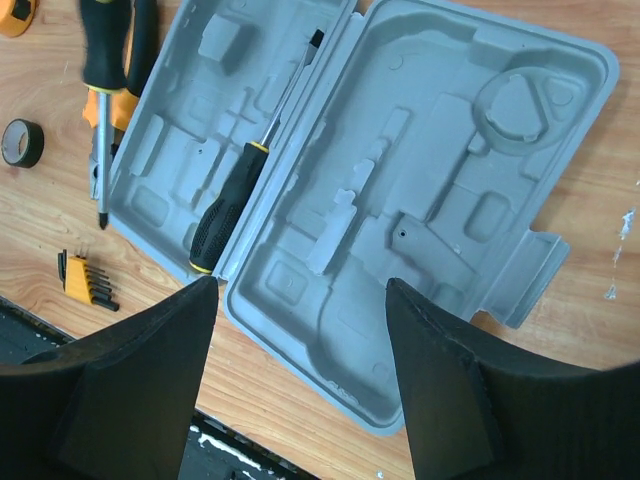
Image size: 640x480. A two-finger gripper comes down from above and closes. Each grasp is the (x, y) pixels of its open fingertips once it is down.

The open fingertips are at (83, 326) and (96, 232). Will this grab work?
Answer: Yes

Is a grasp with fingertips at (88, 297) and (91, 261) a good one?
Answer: No

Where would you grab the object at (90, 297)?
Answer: [[84, 314], [101, 248]]

